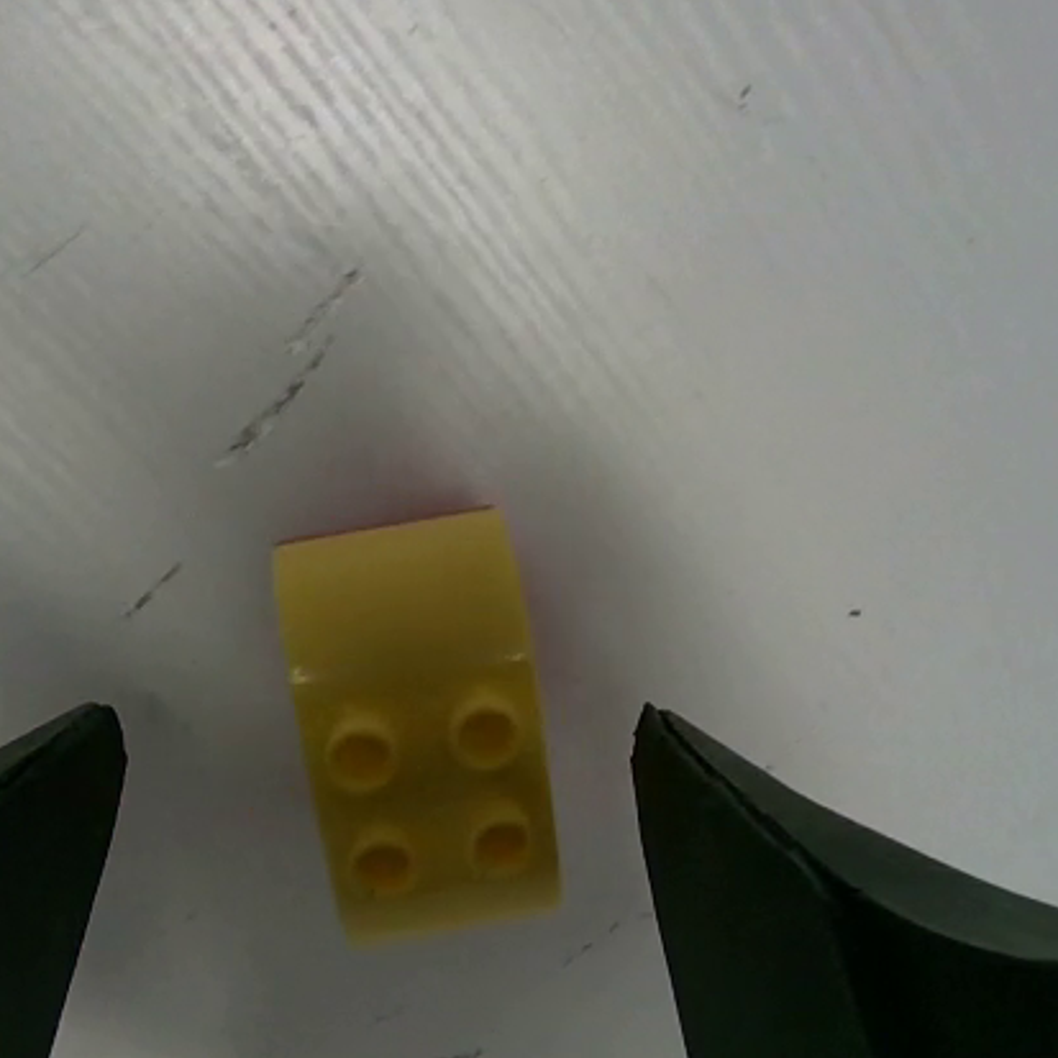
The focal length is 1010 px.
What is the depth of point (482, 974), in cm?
18.8
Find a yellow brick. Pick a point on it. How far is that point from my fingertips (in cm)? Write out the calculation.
Where the fingertips would meet: at (375, 729), depth ≈ 14.9 cm
Yellow brick: at (403, 616), depth ≈ 13.1 cm
Forward = object depth - fingertip depth = 13.1 - 14.9 = -1.8 cm
Right of the fingertips ≈ 0.4 cm
Down from the fingertips ≈ -1.7 cm
Total distance = sqrt(forward^2 + right^2 + down^2) = sqrt((-1.8)^2 + 0.4^2 + (-1.7)^2) = 2.5 cm
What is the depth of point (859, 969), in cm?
7.5
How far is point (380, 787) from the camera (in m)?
0.131
